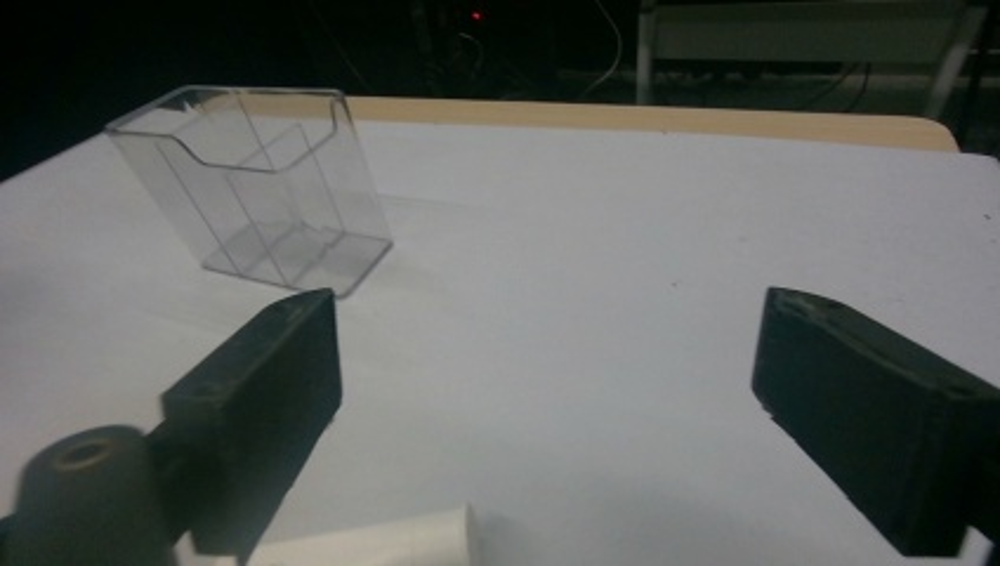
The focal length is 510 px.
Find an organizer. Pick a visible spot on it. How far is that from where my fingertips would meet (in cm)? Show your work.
Where the fingertips would meet: at (539, 312), depth ≈ 11.2 cm
Organizer: at (258, 213), depth ≈ 27.0 cm
Forward = object depth - fingertip depth = 27.0 - 11.2 = 15.8 cm
Right of the fingertips ≈ -13.6 cm
Down from the fingertips ≈ -4.3 cm
Distance = sqrt(forward^2 + right^2 + down^2) = sqrt(15.8^2 + (-13.6)^2 + (-4.3)^2) = 21.3 cm
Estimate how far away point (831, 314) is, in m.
0.08
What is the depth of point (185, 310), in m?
0.32
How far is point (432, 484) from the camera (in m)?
0.21
